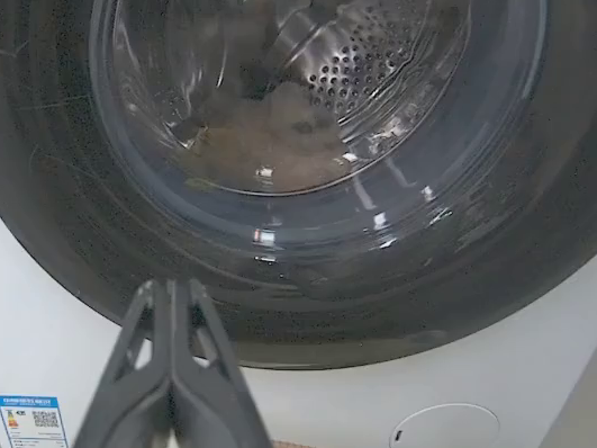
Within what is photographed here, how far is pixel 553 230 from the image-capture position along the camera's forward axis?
0.438m

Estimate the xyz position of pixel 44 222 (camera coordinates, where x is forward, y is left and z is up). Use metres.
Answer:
(0.397, 0.194, 0.002)

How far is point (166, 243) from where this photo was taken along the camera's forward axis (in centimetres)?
44.2

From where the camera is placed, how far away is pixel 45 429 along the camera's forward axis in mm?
558

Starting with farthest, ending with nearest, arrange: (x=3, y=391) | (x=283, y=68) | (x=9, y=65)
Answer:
1. (x=3, y=391)
2. (x=283, y=68)
3. (x=9, y=65)

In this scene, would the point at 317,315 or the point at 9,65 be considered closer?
the point at 9,65

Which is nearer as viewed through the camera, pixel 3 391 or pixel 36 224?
pixel 36 224

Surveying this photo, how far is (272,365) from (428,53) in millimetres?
280

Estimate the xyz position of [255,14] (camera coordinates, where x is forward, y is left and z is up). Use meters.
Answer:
(0.417, 0.032, 0.154)

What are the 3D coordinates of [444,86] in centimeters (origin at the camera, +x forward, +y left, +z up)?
(46.4, -11.0, 10.6)

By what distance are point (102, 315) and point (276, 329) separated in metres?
0.148

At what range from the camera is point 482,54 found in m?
0.447

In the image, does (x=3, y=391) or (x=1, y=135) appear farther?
(x=3, y=391)

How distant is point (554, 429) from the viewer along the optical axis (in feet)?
2.533

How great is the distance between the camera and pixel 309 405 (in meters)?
0.579

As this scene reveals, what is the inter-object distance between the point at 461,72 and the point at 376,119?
70 millimetres

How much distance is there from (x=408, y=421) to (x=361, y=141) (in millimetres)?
314

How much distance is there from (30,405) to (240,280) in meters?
0.291

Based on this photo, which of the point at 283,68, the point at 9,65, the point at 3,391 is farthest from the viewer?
the point at 3,391

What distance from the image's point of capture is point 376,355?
484mm

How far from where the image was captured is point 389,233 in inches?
18.86

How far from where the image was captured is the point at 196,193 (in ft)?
1.561

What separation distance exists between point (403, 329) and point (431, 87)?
19.4 cm
